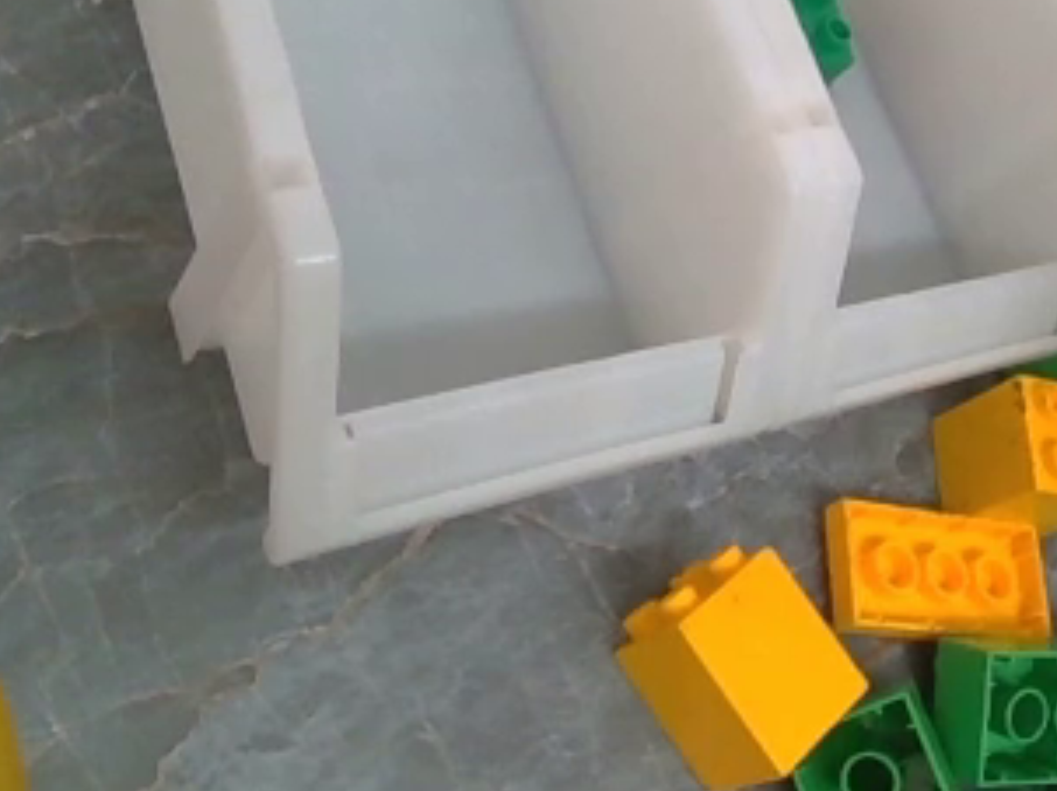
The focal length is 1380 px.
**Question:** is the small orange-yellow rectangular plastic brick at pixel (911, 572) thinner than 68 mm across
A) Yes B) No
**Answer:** A

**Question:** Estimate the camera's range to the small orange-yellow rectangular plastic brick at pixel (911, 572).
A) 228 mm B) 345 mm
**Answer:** B

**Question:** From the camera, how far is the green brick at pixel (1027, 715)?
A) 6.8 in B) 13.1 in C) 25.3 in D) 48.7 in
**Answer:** B

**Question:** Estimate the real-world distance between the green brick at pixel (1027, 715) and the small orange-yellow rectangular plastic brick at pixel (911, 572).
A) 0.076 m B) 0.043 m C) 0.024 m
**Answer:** B

